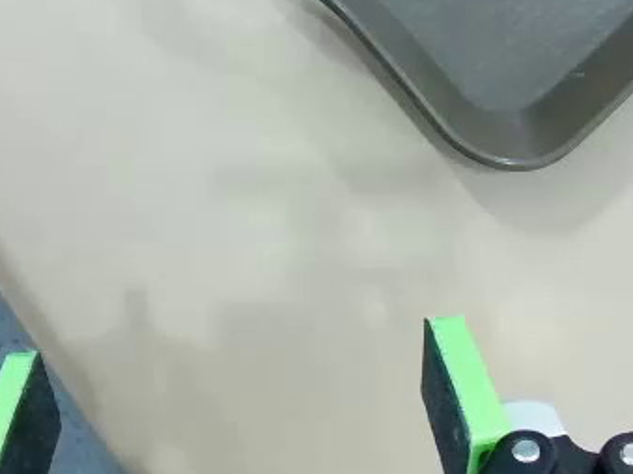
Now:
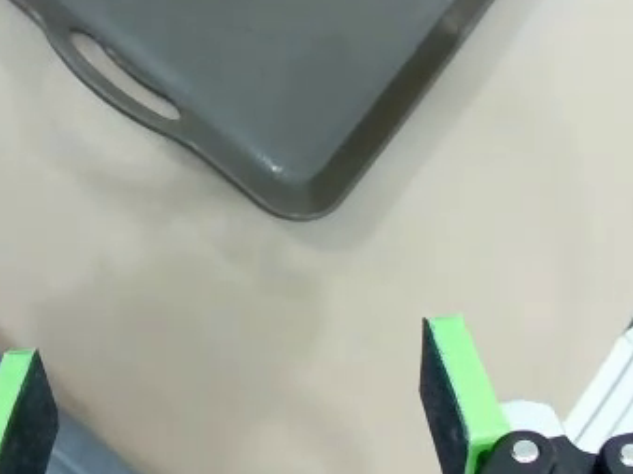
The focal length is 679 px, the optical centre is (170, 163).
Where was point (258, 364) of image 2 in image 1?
[374, 392]
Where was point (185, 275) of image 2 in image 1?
[293, 222]
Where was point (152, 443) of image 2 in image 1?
[178, 471]
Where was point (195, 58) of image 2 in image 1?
out of view
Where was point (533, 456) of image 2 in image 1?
on the gripper
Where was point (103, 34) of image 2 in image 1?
out of view
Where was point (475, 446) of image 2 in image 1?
on the gripper
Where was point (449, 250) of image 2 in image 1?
out of view
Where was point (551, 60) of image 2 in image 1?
out of view
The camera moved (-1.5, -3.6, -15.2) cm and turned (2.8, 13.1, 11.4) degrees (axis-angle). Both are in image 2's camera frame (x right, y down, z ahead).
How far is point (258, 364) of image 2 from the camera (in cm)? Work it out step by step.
Match in image 1: (374, 392)
Lens distortion: too large to triangulate
Estimated depth ≈ 38.9 cm
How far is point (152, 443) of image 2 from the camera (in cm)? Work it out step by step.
Match in image 1: (178, 471)
Lens distortion: too large to triangulate
Estimated depth ≈ 38.5 cm
